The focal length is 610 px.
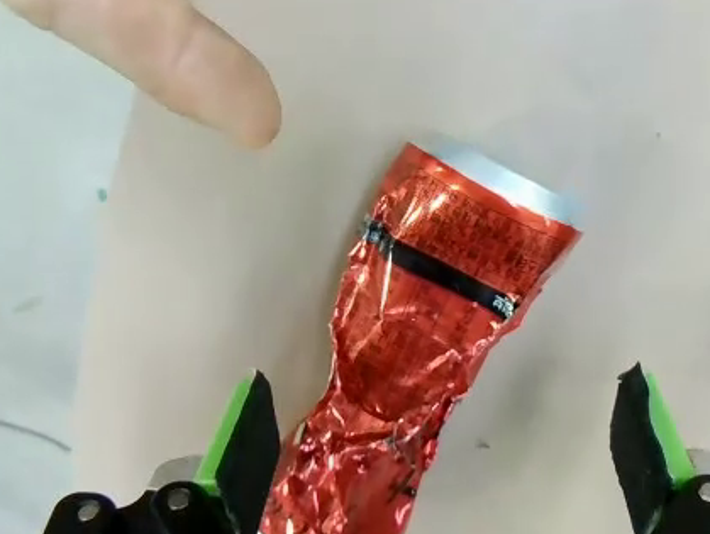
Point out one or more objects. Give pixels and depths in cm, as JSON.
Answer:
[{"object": "red can", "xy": [436, 321], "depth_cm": 14.8}]

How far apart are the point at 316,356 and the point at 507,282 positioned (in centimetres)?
8.2

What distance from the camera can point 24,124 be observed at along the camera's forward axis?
111.2cm

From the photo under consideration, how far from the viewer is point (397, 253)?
0.146 m

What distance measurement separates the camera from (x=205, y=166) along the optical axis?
18.9 centimetres

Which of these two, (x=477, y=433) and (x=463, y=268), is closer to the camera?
(x=463, y=268)

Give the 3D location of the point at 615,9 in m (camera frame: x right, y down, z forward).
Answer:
(0.079, -0.079, 0.165)

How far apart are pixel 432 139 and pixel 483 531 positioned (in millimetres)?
143

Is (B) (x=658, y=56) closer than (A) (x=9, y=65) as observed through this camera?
Yes

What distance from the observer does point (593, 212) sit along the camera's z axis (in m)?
0.181

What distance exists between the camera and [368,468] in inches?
6.24

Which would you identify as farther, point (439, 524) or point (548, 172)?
point (439, 524)

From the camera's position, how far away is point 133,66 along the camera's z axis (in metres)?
0.103

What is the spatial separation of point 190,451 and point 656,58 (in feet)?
0.684

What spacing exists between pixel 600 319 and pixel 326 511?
0.105m

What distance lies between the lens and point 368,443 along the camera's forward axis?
0.156 metres

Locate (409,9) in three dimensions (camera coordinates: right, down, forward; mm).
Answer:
(15, -77, 172)

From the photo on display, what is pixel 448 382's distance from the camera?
15.3 centimetres
